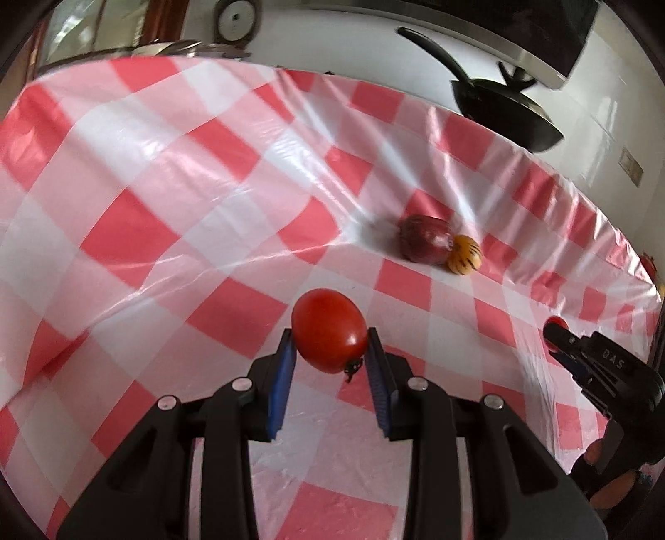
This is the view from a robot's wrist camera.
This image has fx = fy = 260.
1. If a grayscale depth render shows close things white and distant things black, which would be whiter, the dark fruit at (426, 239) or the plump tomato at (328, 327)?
the plump tomato
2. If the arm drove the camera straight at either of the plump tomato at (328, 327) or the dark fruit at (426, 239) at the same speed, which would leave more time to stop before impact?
the dark fruit
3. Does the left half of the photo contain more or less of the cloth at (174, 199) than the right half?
more
